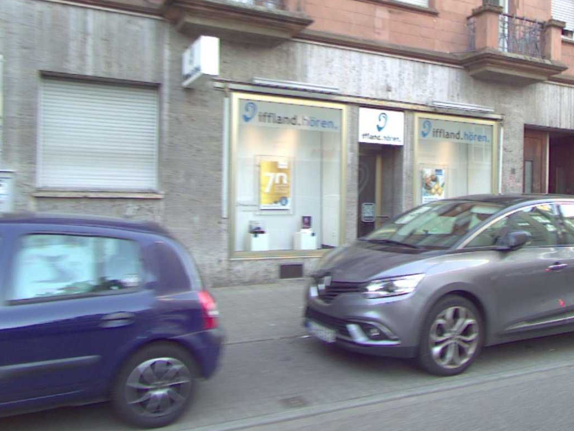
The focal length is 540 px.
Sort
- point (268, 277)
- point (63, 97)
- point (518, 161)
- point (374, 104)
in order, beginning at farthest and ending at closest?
point (518, 161) > point (374, 104) > point (268, 277) > point (63, 97)

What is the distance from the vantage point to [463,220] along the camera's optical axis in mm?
6975

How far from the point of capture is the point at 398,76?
10250 mm

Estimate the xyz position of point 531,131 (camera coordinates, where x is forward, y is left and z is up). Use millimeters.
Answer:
(12305, -5629, 1854)

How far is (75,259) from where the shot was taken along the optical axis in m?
3.79

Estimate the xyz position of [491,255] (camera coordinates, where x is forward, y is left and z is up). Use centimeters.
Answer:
(516, -196, -36)

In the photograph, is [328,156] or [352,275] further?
[328,156]

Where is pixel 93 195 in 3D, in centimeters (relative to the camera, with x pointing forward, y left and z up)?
(801, 280, 27)

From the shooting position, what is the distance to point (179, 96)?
334 inches

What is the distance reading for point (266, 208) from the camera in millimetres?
9993

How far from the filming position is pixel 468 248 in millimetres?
5234

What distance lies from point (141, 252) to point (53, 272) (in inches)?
23.0

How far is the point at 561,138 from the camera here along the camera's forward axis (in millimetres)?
13519

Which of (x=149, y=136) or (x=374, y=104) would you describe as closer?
(x=149, y=136)

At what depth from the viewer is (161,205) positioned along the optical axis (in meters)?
8.44

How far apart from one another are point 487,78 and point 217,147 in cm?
608

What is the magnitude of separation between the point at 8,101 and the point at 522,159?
10.4m

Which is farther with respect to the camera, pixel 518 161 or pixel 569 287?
pixel 518 161

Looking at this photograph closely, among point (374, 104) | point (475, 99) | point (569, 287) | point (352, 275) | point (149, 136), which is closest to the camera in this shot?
point (352, 275)

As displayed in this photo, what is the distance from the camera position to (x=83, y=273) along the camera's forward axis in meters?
3.69

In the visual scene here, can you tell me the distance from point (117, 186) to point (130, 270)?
4.71m

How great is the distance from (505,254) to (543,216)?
3.33 feet

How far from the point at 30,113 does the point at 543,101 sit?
10.3 metres
